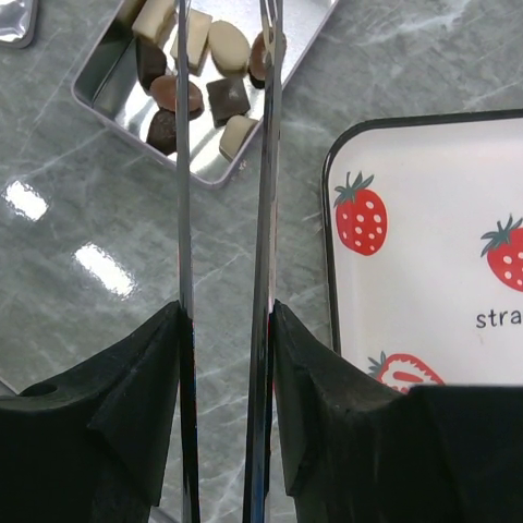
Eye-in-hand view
Operator: With the strawberry-printed tray at (452,213) as the goal, is the required motion of the silver tin at (4,22) to the left or to the right in the image?
[A] right
[B] left
Robot: [A] right
Operator: How do I get the chocolate at (229,102) to the location of the strawberry-printed tray at (452,213)? Answer in camera directions: left/right, up/down, forward/back.
[A] right: 6.9 in, up: 2.9 in, forward: 1.4 in
[B] left: 6.9 in, down: 2.9 in, forward: 1.4 in
[C] right: 6.9 in, down: 2.9 in, forward: 1.4 in
[D] left: 6.9 in, up: 2.9 in, forward: 1.4 in
Robot: [C] right: 6.9 in, down: 2.9 in, forward: 1.4 in
Operator: Say the robot moves its gripper 17 in forward in the direction it's pointing. Would the fingertips end up short of where they'd be level with the silver tin at (4,22)?
[A] Yes
[B] No
Robot: [B] No
